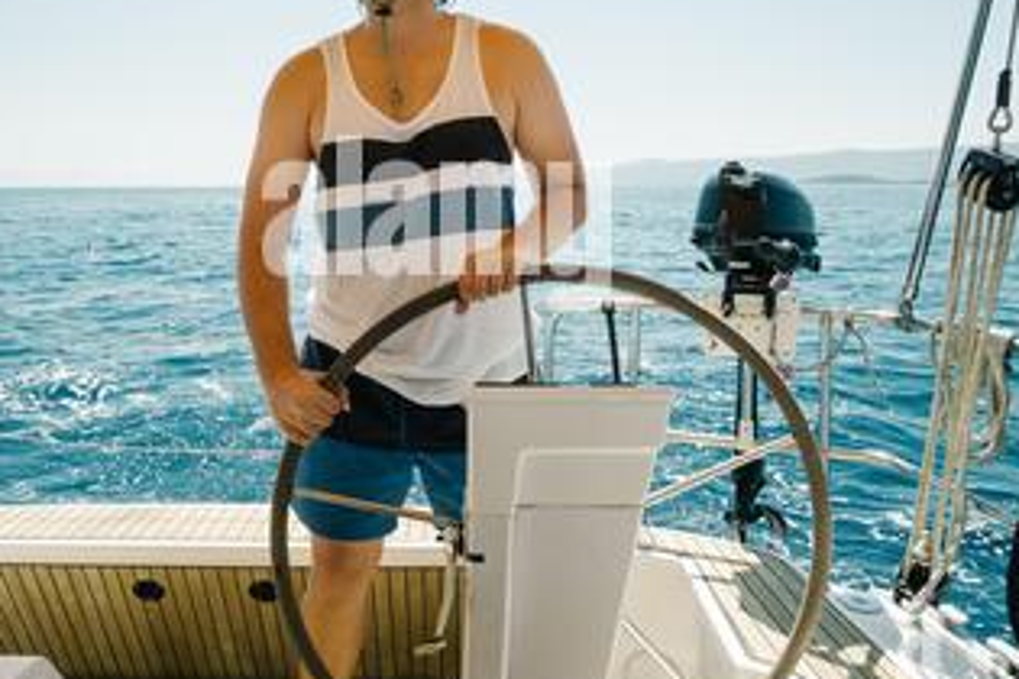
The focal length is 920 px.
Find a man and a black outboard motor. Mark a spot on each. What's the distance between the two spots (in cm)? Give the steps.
Man: at (396, 218), depth: about 151.2 cm
Black outboard motor: at (752, 273), depth: about 251.0 cm
Offset in the image plane: about 93.0 cm
Depth offset = 251.0 - 151.2 = 99.8 cm
Distance = sqrt(offset in the image plane^2 + depth offset^2) = sqrt(93.0^2 + 99.8^2) = 136.4 cm
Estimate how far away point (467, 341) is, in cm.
152.8
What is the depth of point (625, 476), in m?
1.239
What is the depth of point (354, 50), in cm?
157.5
